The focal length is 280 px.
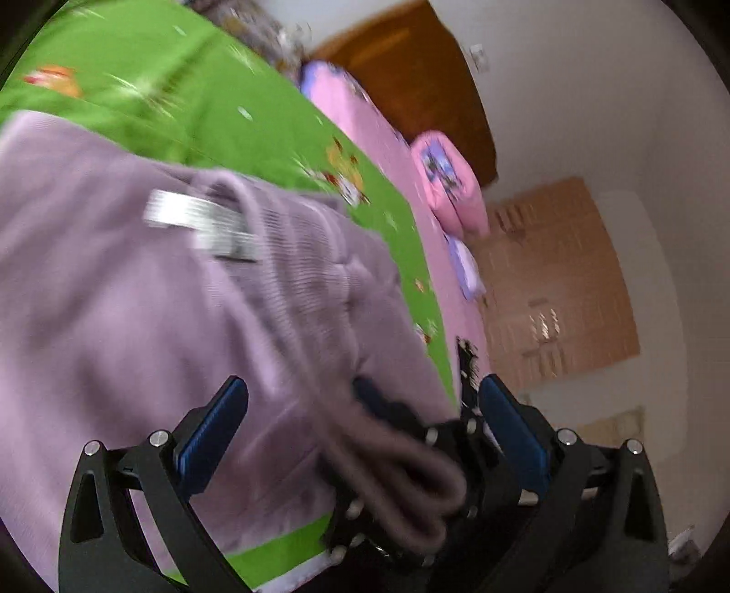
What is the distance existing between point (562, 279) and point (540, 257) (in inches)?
11.77

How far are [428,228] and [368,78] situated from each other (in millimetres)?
835

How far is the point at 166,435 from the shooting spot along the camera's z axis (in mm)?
61

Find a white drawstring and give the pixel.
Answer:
(201, 223)

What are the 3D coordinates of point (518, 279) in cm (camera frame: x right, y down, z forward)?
(144.3, -20.1, 235.2)

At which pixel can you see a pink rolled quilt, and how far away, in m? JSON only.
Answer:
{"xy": [450, 182], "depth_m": 1.385}

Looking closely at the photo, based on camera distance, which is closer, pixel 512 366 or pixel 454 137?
pixel 454 137

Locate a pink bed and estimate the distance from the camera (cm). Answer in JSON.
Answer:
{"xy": [365, 122], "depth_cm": 95.1}

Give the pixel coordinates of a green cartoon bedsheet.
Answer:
(151, 90)

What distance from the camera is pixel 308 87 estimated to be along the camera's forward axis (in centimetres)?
89.9

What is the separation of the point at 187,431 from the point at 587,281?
9.251ft

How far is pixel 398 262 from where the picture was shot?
462 mm

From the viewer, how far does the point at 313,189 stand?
0.295 metres

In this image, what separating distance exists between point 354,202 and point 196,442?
1.205 feet

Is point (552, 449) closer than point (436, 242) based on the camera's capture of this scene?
Yes

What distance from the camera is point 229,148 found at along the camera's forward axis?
19.4cm

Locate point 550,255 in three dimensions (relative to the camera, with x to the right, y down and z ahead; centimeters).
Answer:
(174.6, -42.8, 221.1)

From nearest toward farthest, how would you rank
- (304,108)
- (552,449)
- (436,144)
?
(552,449), (304,108), (436,144)

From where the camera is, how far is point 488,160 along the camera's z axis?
187.5cm

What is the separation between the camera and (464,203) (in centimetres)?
142.9

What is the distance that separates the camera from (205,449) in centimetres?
6.8
